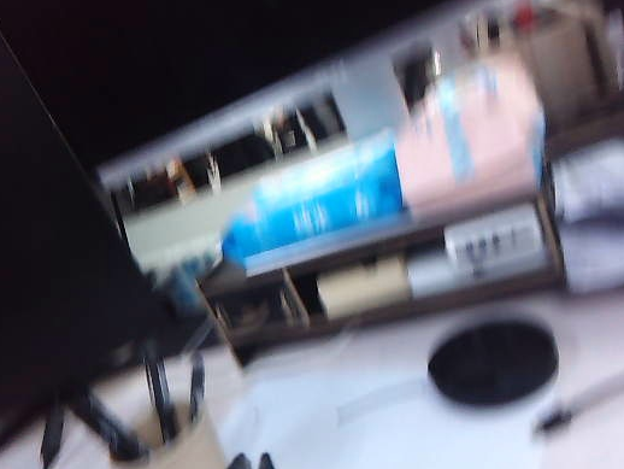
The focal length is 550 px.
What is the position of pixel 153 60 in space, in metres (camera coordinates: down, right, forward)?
(-0.173, -0.158, 0.553)

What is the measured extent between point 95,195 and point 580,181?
20.09 inches

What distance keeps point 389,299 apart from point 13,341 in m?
0.45

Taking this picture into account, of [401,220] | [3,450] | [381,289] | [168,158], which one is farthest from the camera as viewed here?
[3,450]

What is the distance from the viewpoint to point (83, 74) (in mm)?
583

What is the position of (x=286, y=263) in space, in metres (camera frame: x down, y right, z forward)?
(0.029, -0.026, 0.540)

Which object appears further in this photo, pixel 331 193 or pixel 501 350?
pixel 331 193

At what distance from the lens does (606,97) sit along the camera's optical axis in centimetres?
56.3

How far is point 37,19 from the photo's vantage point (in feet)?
1.87

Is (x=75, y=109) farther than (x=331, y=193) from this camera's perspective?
Yes

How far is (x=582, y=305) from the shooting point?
1.552 ft

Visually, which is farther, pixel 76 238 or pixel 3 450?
pixel 3 450

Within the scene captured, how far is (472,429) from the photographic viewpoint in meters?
0.40

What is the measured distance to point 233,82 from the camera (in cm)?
53.8

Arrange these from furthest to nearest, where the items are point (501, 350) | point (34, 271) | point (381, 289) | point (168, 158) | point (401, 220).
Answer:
point (34, 271)
point (168, 158)
point (381, 289)
point (401, 220)
point (501, 350)

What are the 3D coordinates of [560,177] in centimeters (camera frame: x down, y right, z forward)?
(-4.7, 20.5, 45.7)

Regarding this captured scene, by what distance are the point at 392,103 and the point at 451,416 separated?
1.108 feet

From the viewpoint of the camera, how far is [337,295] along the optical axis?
0.54 metres

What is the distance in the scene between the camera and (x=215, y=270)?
61.1 centimetres

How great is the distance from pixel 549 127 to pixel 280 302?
32.1 centimetres

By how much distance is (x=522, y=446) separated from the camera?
0.36 meters

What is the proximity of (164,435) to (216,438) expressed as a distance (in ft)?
0.14

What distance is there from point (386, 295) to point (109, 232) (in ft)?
1.14
